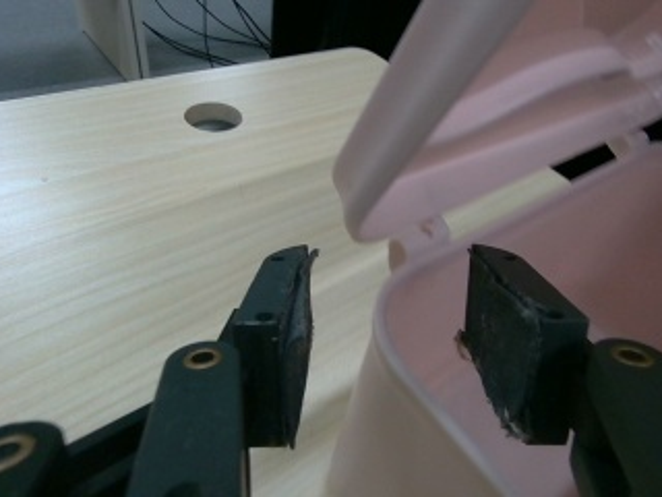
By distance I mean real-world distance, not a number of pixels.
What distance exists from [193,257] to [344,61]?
36.2cm

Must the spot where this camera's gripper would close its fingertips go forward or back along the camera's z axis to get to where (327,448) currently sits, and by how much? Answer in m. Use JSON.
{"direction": "forward", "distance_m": 0.104}

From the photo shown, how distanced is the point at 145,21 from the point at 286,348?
2105 millimetres

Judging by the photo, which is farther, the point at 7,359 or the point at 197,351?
the point at 7,359

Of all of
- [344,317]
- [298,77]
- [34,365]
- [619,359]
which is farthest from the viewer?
[298,77]

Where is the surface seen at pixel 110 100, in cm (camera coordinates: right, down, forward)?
(-19.0, -12.8, 39.8)

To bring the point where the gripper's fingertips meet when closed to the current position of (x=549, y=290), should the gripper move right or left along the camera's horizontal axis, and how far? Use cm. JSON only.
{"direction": "right", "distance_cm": 2.4}

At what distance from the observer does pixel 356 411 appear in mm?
150

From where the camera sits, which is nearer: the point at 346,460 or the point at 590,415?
the point at 590,415

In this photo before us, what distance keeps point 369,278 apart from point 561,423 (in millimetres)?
226

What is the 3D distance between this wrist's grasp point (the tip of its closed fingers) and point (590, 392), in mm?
55

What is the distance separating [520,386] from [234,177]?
1.004 feet

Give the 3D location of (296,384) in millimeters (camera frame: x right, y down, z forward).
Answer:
(-6, 25, 84)

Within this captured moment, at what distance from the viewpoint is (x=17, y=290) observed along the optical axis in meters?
0.253

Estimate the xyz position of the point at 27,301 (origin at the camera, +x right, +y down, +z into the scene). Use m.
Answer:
(-0.162, 0.028, 0.249)

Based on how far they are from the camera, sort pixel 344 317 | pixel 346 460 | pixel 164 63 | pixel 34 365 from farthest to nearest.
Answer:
pixel 164 63 > pixel 344 317 > pixel 34 365 > pixel 346 460

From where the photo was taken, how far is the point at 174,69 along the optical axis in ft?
5.392

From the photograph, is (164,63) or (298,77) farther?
(164,63)

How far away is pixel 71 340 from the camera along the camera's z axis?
0.237 metres

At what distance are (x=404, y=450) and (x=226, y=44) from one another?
1.947 metres

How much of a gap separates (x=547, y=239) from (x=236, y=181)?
0.750 ft

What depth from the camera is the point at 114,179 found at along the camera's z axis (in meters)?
0.328

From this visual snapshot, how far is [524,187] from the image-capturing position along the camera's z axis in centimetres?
41.2

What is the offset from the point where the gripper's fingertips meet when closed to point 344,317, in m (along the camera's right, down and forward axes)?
(-0.007, 0.035, 0.160)

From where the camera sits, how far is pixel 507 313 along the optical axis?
0.081 m

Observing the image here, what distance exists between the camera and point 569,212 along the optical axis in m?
0.212

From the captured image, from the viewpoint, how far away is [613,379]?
0.196ft
